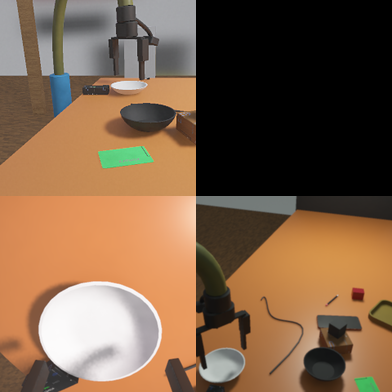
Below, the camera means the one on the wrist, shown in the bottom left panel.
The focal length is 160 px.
State the gripper-frame displacement from the fingertips to the bowl at (99, 331). (in cm)
=> 0.7 centimeters left / 0.4 centimeters up / 5.0 centimeters forward
State the gripper-frame displacement from the fingertips to the box at (57, 380). (in cm)
=> 6.1 centimeters left / 6.1 centimeters down / 2.7 centimeters forward
